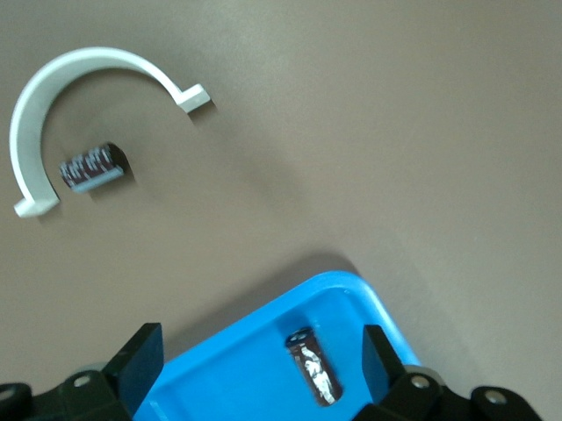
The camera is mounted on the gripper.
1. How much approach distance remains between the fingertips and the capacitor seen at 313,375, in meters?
The capacitor seen at 313,375 is 0.12 meters ahead.
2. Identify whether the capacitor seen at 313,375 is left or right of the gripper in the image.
For the capacitor seen at 313,375, it's right.
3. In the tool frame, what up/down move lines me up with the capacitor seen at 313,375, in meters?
Move the gripper 0.08 meters down.
